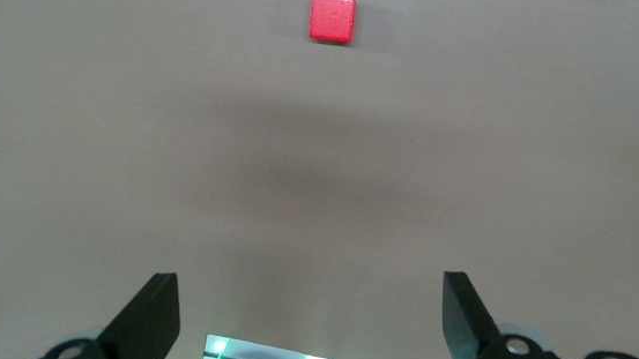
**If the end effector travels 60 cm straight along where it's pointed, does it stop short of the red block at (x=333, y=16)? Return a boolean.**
false

